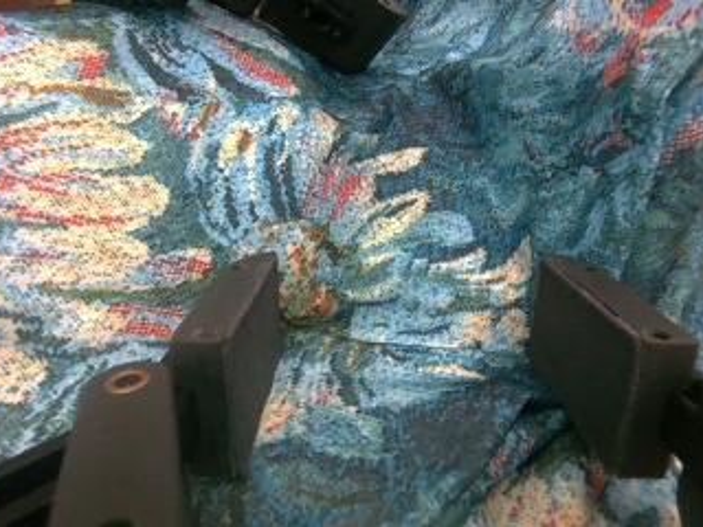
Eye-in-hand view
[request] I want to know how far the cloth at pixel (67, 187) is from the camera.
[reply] ~9.7 centimeters.
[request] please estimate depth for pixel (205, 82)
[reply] ~11.5 centimeters.
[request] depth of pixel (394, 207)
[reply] ~10.5 centimeters.
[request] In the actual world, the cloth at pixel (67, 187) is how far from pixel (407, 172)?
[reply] ~7.2 centimeters.
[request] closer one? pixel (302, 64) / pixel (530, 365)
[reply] Pixel (530, 365).
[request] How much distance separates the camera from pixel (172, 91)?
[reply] ~11.2 centimeters.
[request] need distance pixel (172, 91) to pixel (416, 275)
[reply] ~7.1 centimeters.
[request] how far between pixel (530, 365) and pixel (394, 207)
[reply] ~4.3 centimeters.
